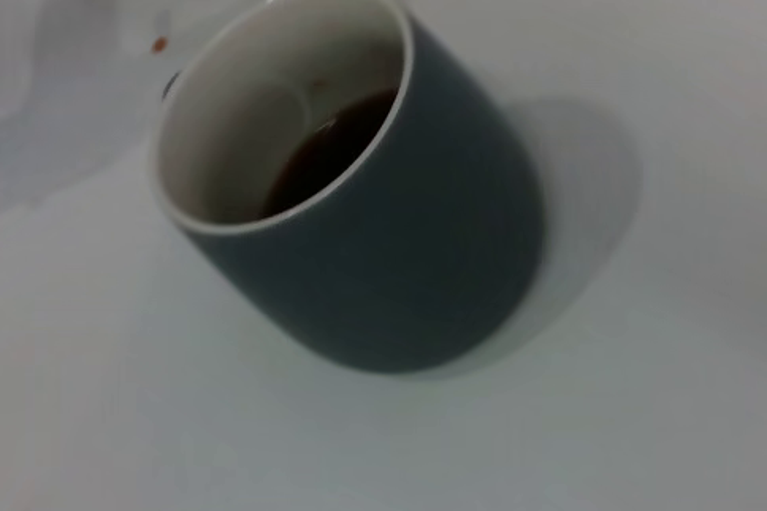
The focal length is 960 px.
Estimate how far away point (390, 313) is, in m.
0.261
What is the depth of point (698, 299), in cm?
26.6
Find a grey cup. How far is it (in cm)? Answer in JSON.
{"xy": [360, 199], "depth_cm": 22.8}
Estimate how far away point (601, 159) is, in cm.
30.0
